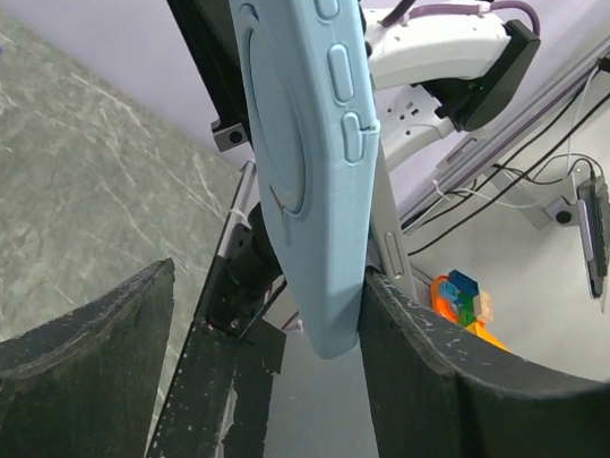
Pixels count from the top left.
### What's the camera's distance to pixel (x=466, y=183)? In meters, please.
Relative to the camera, pixel (x=466, y=183) sits at a depth of 0.852 m.

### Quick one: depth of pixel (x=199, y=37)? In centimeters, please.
Measured from the camera, pixel (x=199, y=37) is 19.6 cm away.

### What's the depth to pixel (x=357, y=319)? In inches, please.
Seen from the camera, pixel (x=357, y=319) lies at a depth of 5.3 in.

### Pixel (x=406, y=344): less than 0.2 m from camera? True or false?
true

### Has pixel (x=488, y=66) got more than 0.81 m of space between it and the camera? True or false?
false

